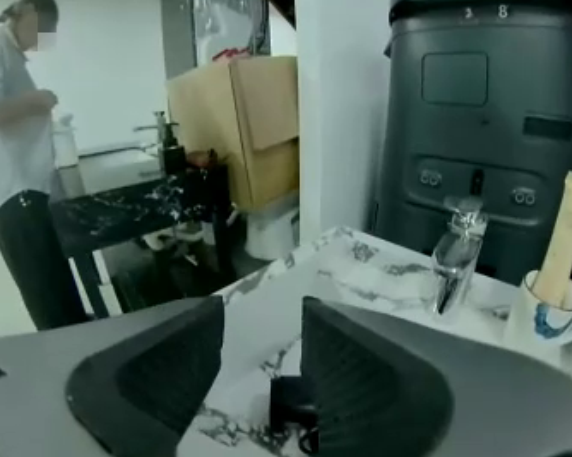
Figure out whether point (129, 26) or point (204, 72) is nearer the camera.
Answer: point (204, 72)
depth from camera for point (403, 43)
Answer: 21.0 in
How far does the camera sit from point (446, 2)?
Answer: 15.6 in
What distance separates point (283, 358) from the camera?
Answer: 17.3 in
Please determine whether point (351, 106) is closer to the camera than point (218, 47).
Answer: yes
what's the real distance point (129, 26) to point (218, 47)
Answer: 76.7 in
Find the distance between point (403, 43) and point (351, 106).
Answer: 10.6 in
